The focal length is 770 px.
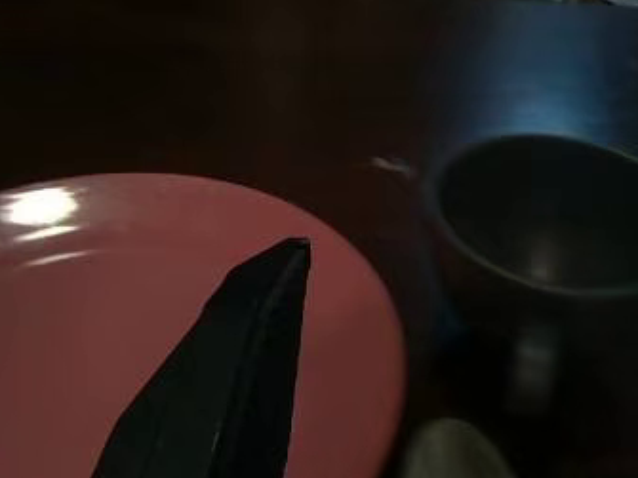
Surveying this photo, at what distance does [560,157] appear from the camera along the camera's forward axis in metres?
0.29

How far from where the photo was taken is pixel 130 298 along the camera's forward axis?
0.30m

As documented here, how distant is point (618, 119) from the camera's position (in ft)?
1.42

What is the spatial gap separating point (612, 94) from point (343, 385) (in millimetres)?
299

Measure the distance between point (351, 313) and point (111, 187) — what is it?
0.13 metres

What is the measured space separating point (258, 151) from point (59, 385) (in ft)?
0.54

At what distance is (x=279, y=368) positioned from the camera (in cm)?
9.2

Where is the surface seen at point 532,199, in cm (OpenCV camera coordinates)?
(8.5, -1.6, 29.9)

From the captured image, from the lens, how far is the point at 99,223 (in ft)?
1.09

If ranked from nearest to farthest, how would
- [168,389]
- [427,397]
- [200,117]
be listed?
[168,389]
[427,397]
[200,117]

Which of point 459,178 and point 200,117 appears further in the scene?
point 200,117

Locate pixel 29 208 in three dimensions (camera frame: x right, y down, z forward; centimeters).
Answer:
(-12.0, -1.4, 33.7)

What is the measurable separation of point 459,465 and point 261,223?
0.440 feet

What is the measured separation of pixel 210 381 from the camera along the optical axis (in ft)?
0.26

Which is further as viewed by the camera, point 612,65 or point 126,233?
point 612,65

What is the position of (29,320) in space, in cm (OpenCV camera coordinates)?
(-10.3, 2.8, 29.4)

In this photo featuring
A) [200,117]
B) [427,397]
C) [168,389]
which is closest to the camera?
[168,389]

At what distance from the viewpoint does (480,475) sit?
9.09 inches

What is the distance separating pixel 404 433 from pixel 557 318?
64mm

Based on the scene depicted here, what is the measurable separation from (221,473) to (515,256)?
24.4cm

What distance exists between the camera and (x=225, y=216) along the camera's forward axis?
328 mm

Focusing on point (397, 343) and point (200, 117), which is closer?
point (397, 343)

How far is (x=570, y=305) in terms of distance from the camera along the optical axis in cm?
22.0
